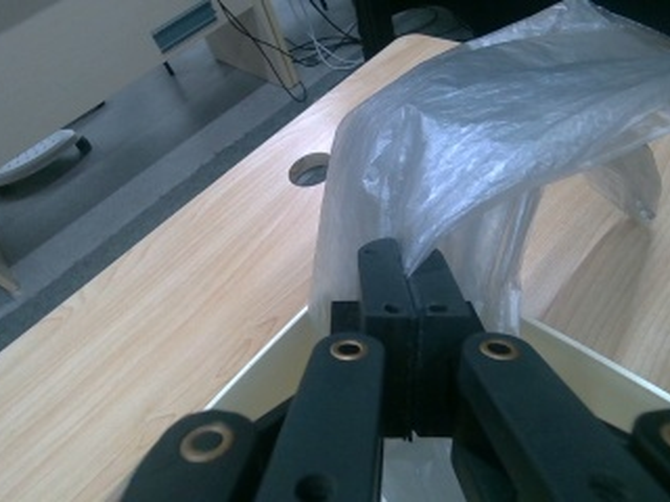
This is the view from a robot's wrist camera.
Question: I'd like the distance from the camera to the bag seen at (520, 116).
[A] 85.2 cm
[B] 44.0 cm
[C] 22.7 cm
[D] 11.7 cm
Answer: D

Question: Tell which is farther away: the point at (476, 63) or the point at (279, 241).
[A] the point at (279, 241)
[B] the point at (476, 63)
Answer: A

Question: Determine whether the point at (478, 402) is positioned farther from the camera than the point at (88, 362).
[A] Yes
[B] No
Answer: B

